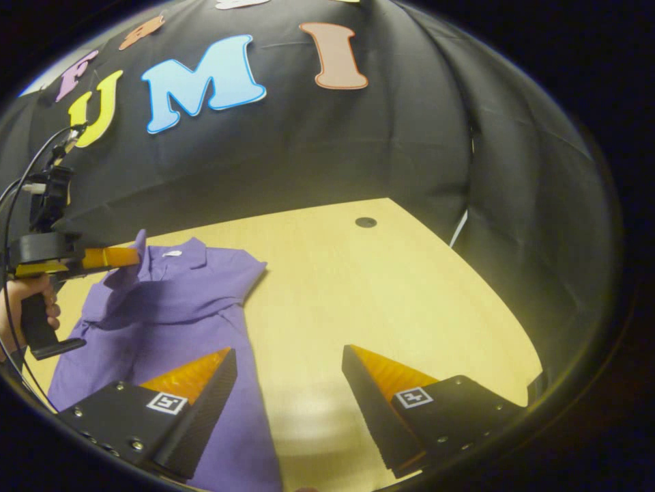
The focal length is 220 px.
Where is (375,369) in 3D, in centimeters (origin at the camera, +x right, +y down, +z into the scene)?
(3.3, 8.2, 11.0)

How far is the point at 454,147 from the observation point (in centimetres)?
53.1

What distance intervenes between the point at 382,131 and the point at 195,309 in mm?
653

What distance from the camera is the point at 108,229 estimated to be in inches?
19.35

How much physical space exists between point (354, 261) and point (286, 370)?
0.254 m

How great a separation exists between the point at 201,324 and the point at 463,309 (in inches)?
16.50

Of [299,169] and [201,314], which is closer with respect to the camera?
[201,314]

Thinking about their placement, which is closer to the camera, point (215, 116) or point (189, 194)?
point (215, 116)

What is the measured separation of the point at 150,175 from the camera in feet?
1.485

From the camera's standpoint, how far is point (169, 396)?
0.180 ft

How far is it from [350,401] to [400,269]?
268 millimetres

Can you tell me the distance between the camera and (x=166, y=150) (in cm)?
42.8

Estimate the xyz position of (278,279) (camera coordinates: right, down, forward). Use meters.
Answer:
(-0.088, 0.069, 0.382)

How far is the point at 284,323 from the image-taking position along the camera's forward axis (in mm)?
298

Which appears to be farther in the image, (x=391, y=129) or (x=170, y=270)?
(x=391, y=129)

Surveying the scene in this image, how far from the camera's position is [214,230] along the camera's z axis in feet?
1.839

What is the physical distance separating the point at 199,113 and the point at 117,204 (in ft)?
1.447

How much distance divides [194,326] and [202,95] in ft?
1.995

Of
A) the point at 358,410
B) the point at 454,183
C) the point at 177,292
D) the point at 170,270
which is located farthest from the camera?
the point at 454,183

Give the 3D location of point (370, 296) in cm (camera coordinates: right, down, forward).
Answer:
(7.0, 9.0, 34.0)

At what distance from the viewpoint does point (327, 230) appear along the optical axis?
0.521 meters

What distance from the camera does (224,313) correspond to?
11.36 inches

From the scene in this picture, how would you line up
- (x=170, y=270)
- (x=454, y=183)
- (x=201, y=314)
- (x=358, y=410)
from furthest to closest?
(x=454, y=183) → (x=170, y=270) → (x=201, y=314) → (x=358, y=410)
